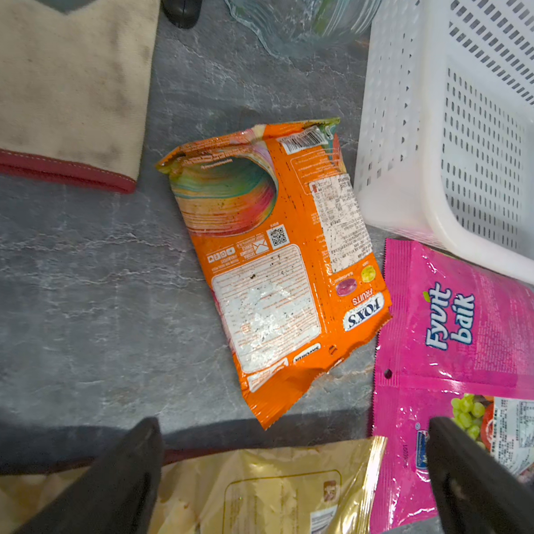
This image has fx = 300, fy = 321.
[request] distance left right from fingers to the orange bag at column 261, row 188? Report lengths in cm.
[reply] 1.7 cm left.
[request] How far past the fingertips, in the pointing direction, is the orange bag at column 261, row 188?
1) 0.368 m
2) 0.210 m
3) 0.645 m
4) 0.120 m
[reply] 4
